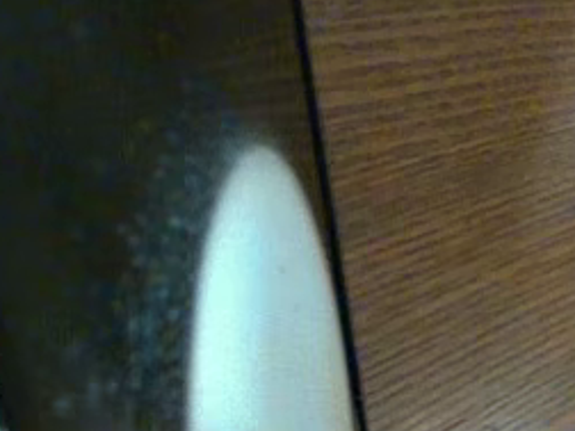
Say which is more distant from the camera: the spot at pixel (363, 190) or the spot at pixel (135, 249). Reply in plain English. Of the spot at pixel (363, 190) and the spot at pixel (135, 249), the one with the larger depth is the spot at pixel (363, 190).
Depth reading at the spot at pixel (213, 37)? Reply in plain English. The camera sees the spot at pixel (213, 37) at a depth of 8.6 centimeters.
Determine the distance from the spot at pixel (181, 137) to the spot at pixel (78, 3). Reply in plain English. A string stretched from the spot at pixel (181, 137) to the spot at pixel (78, 3) would measure 1.7 centimeters.
What is the distance between the camera and the spot at pixel (67, 338)? Reply in plain English. From the lens, the spot at pixel (67, 338) is about 7.7 centimeters away.
Report the depth difference of the spot at pixel (487, 220) with respect to the spot at pixel (78, 3). Reply in plain English. With the spot at pixel (78, 3) set to zero depth, the spot at pixel (487, 220) sits at 4.5 centimeters.
distance from camera to the spot at pixel (181, 137)? Reply in plain English. The camera depth at the spot at pixel (181, 137) is 8.4 centimeters.
Tell me how far it is between the spot at pixel (67, 338) and the spot at pixel (135, 249). Reply in plain English. A straight line from the spot at pixel (67, 338) to the spot at pixel (135, 249) would be 1.2 centimeters long.
